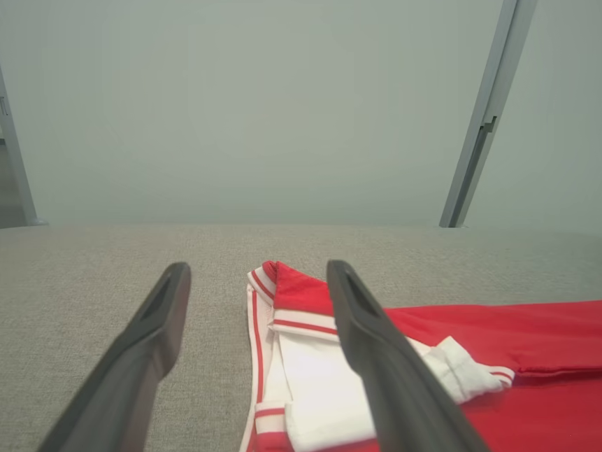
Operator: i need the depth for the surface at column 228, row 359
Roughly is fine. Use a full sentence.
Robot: The depth of the surface at column 228, row 359 is 25 cm.
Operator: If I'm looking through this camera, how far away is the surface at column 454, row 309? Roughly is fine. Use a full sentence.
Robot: The surface at column 454, row 309 has a depth from the camera of 32 cm.
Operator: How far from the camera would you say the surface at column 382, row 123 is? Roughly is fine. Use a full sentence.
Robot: The camera sees the surface at column 382, row 123 at a depth of 76 cm.
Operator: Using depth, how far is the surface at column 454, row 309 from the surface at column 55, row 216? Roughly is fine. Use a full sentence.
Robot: In the real scene, the surface at column 454, row 309 and the surface at column 55, row 216 are separated by 79 cm, point to point.
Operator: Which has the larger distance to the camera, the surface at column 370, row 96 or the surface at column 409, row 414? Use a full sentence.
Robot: Comparing the surface at column 370, row 96 with the surface at column 409, row 414, the object at greater depth is the surface at column 370, row 96.
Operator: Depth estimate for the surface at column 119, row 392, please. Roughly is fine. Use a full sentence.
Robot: The surface at column 119, row 392 sits 6 cm from the camera.
